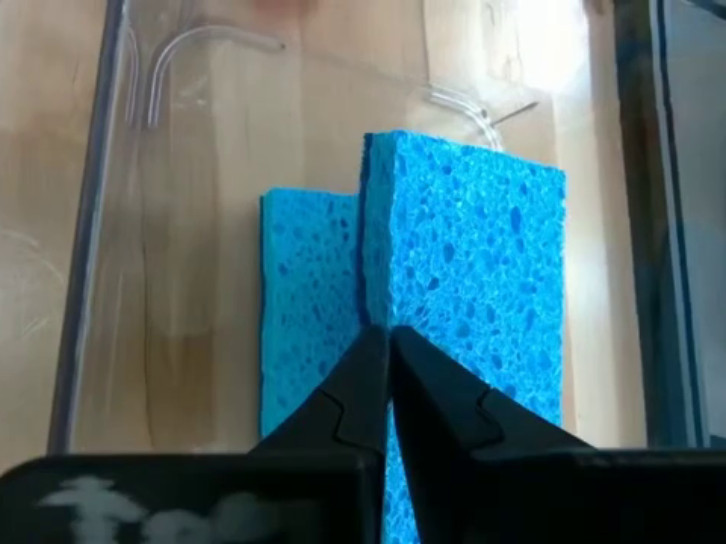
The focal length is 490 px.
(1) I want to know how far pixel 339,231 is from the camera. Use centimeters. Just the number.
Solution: 14.4
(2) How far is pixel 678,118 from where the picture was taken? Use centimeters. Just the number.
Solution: 26.4
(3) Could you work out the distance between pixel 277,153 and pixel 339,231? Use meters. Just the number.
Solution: 0.042
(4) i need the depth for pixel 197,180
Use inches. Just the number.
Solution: 6.0
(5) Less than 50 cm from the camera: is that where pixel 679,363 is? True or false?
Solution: true
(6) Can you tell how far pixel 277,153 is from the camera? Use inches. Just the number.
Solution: 6.5
